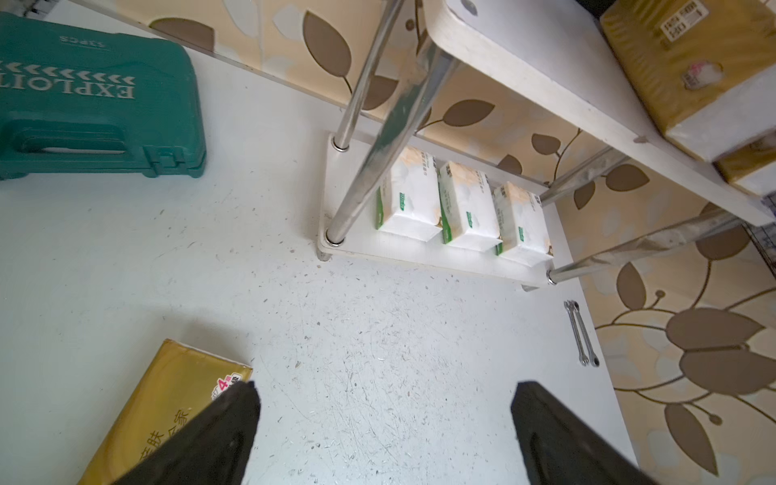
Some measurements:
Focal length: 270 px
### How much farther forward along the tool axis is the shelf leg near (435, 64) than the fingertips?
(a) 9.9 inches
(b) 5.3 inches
b

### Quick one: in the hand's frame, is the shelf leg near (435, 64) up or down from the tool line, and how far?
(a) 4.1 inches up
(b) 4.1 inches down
a

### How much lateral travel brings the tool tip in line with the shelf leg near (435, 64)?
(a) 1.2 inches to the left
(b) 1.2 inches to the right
b

